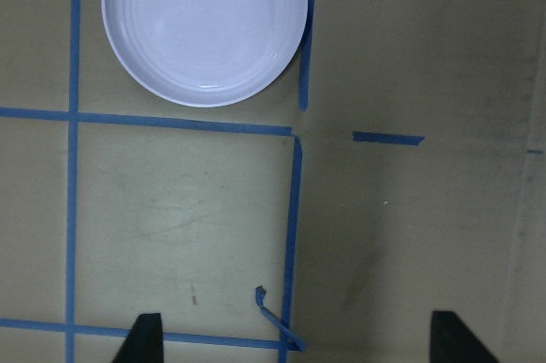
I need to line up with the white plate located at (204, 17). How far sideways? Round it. Left 7 centimeters.
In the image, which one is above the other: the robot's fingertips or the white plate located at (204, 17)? The white plate located at (204, 17).
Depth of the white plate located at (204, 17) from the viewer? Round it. 45 centimeters.
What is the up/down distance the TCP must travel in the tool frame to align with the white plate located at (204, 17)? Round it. Up 17 centimeters.
